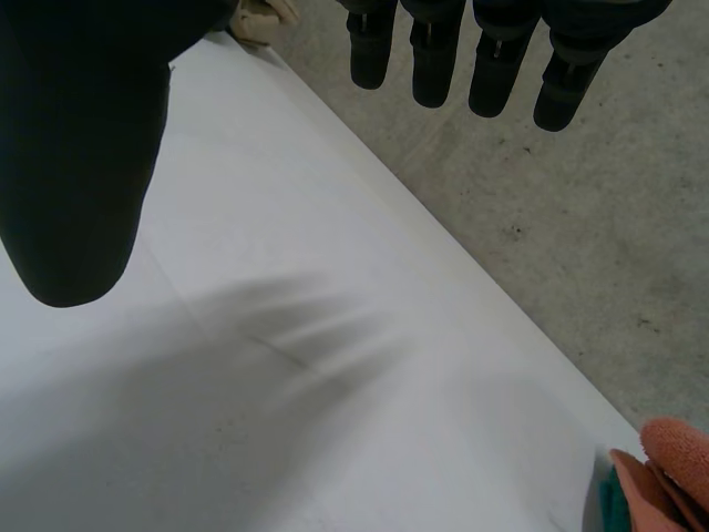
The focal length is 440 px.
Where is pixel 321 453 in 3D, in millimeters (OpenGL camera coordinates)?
(-13, -86, -196)

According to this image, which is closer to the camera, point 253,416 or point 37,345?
point 37,345

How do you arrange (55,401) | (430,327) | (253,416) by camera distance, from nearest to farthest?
(55,401) < (253,416) < (430,327)

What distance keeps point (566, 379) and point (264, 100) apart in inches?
19.94

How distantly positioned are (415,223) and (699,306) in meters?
0.371

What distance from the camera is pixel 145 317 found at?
18.8 cm

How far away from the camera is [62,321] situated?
6.38 inches

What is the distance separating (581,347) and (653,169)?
0.256 meters

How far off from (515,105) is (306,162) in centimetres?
35.6

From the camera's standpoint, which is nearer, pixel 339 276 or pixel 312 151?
pixel 339 276

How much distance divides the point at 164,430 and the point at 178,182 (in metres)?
0.172

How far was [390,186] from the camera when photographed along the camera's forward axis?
2.136 feet

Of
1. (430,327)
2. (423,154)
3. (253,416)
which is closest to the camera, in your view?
(253,416)

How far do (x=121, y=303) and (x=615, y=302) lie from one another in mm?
612

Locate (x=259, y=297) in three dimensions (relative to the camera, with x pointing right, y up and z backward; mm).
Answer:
(-52, -20, -248)

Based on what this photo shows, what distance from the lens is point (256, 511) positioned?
0.158 m

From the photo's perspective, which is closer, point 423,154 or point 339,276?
point 339,276

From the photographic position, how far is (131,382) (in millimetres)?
163

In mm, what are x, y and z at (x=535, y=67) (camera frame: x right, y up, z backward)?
(264, 279, -619)

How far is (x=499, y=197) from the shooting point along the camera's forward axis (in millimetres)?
656

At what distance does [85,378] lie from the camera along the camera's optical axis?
0.153m

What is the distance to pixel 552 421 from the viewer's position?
399mm

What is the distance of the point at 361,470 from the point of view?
20.4 centimetres
